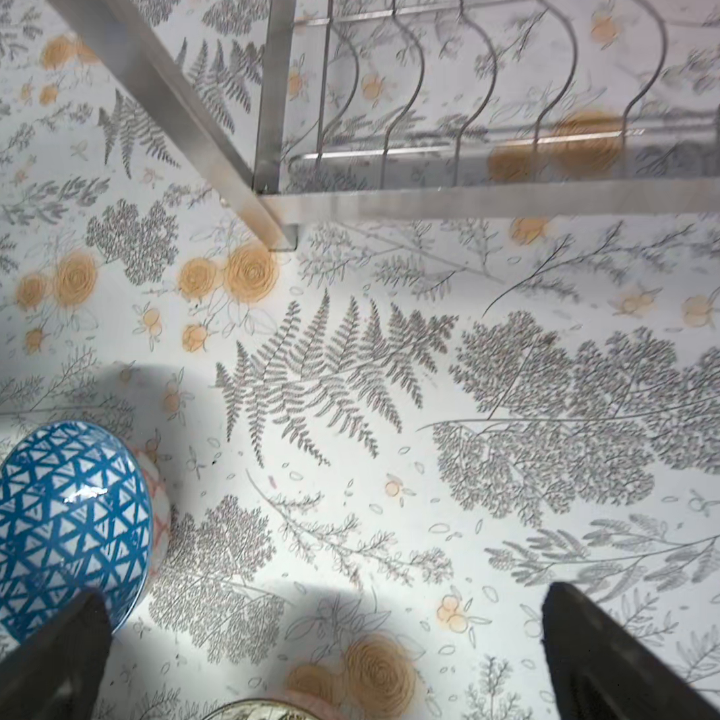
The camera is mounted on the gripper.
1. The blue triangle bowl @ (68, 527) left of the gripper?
yes
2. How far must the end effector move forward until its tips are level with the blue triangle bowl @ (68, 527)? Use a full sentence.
Counting only the direction the gripper points, the blue triangle bowl @ (68, 527) is ahead of the jaw tips by 6 in.
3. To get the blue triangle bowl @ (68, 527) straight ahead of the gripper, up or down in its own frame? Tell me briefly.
Move the gripper down.
